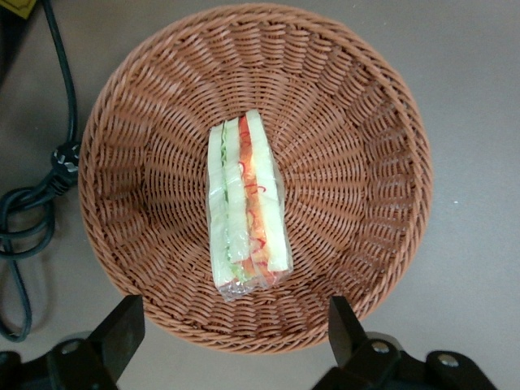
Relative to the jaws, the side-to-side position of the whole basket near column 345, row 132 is 9 cm right.
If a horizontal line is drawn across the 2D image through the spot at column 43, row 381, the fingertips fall above it.
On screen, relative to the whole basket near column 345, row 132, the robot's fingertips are lower.
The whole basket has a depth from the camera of 29 cm.
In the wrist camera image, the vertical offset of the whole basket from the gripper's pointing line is 9 cm up.
